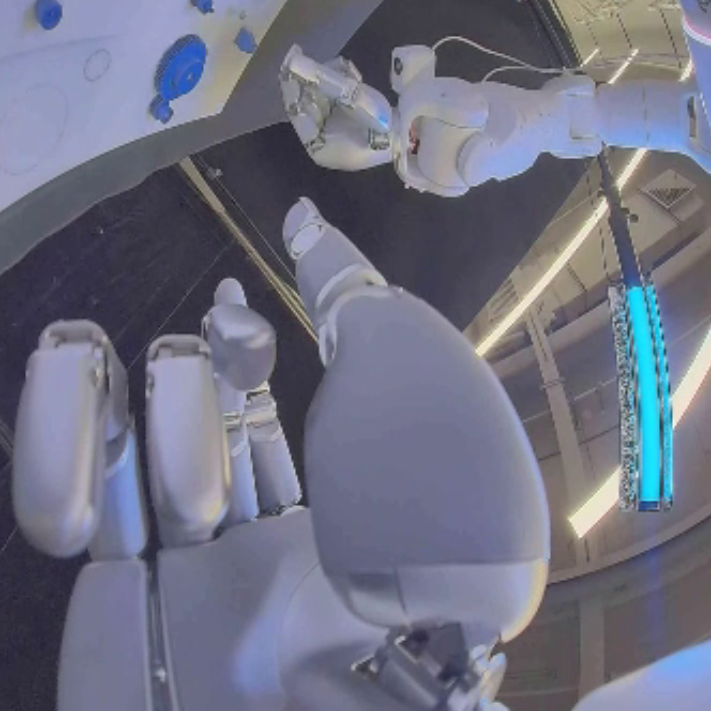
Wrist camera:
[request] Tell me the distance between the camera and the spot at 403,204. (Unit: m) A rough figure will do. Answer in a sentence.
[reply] The spot at 403,204 has a depth from the camera of 1.14 meters.
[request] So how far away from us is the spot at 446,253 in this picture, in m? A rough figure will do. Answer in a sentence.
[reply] The spot at 446,253 is at a depth of 1.25 meters.
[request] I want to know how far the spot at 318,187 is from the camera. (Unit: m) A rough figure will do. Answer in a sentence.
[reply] Judging by eye, the spot at 318,187 is 1.05 meters from the camera.
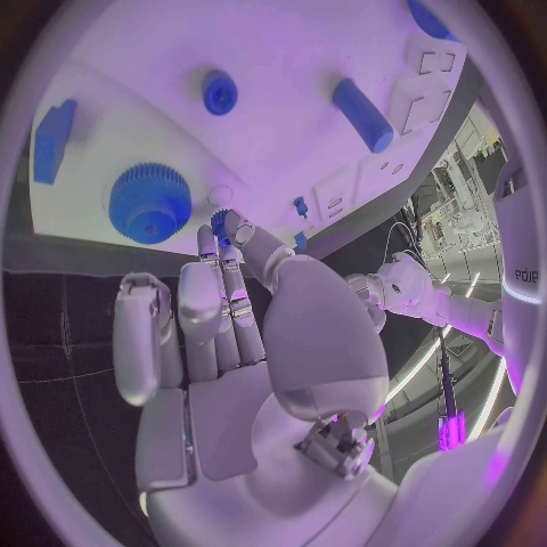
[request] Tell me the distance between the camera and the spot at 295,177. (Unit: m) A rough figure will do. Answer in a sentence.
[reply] The spot at 295,177 has a depth from the camera of 0.15 meters.
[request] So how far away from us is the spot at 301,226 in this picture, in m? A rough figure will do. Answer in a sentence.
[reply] The spot at 301,226 is at a depth of 0.27 meters.
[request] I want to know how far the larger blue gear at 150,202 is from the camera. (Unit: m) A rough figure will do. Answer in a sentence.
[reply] Judging by eye, the larger blue gear at 150,202 is 0.08 meters from the camera.
